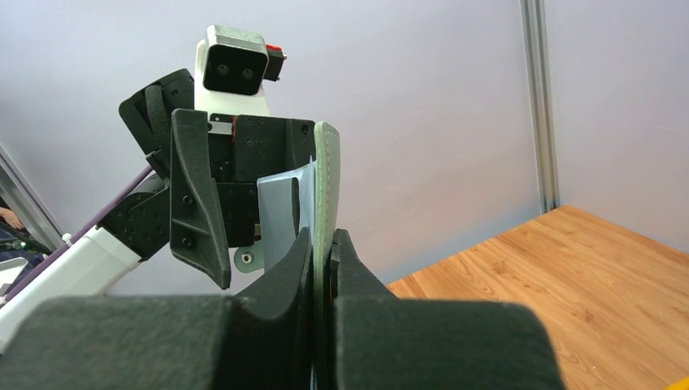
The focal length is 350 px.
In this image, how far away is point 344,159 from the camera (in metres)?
0.732

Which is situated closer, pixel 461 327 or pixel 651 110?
pixel 461 327

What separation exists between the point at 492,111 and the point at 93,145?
80.2cm

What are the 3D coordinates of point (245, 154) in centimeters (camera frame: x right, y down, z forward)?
(-7.0, -2.8, 25.7)

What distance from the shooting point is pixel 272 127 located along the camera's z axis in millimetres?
265

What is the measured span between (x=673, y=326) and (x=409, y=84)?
0.589 m

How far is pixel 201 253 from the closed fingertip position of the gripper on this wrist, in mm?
113

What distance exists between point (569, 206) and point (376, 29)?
0.633 meters

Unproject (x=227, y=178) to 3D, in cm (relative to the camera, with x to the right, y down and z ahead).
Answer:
(-8.3, -1.1, 25.5)

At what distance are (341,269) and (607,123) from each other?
0.806 m

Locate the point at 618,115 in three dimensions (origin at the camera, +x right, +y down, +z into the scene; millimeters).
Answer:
(529, -147, 659)

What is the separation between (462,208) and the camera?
84.5 cm

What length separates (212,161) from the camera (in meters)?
0.245

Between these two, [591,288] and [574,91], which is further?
[574,91]

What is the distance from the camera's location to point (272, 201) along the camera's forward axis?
0.210m

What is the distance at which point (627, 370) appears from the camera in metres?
0.487

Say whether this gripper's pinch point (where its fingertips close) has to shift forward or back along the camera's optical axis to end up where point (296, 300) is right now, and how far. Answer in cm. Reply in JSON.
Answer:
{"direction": "back", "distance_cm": 7.2}

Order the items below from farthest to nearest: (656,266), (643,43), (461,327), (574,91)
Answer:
(574,91), (656,266), (643,43), (461,327)

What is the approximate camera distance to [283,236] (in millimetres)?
197

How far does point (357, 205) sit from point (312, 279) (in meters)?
0.672

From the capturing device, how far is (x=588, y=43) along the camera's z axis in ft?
2.169

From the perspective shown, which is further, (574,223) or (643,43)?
(574,223)

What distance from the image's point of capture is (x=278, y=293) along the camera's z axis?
3.19 inches

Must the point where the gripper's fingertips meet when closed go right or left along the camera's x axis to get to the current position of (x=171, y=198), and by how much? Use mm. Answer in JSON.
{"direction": "left", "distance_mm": 105}

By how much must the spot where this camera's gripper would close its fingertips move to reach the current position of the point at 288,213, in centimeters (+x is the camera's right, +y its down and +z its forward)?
(-2.3, -0.8, 4.1)

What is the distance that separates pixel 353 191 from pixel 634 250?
1.840ft

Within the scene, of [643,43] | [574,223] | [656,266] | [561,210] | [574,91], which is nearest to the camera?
[643,43]
